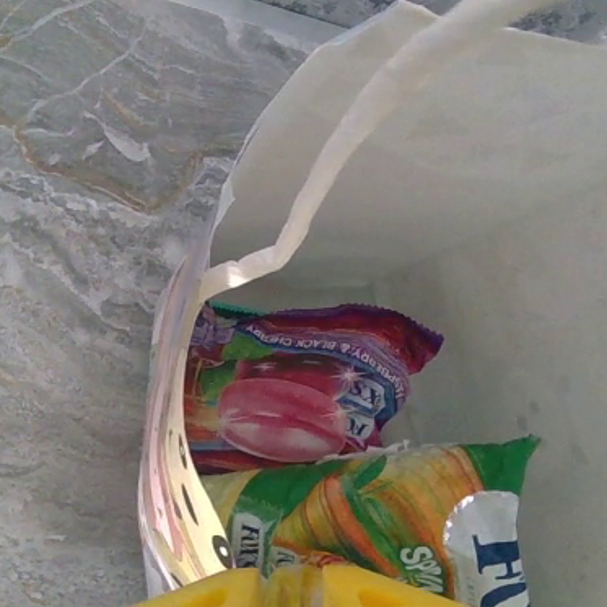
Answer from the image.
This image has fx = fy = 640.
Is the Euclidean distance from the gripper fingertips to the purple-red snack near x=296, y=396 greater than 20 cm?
no
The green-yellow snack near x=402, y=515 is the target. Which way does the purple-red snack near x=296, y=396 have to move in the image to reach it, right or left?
right
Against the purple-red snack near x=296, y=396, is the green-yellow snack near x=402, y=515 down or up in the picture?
down
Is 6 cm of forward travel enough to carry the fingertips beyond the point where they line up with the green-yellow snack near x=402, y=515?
no
